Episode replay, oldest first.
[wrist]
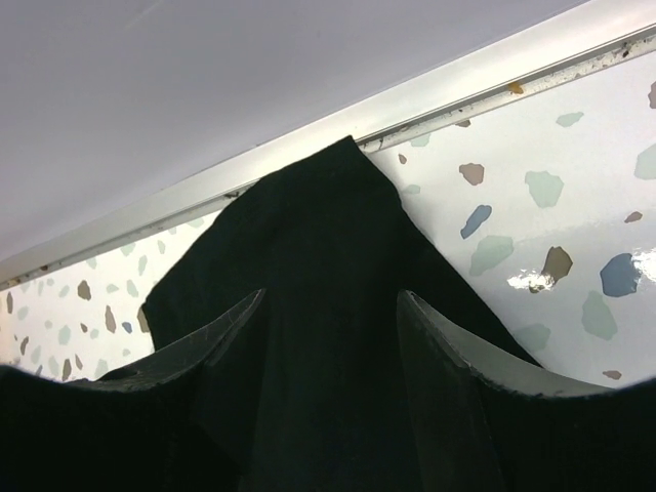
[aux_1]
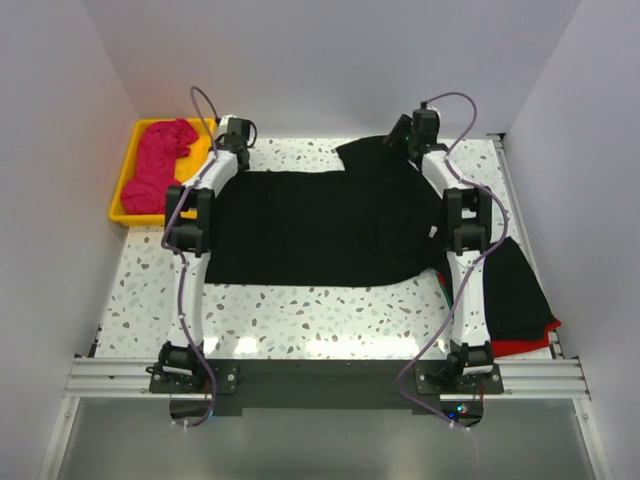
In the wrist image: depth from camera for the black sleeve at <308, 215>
20.5cm
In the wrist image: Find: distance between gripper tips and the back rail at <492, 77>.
11.9cm
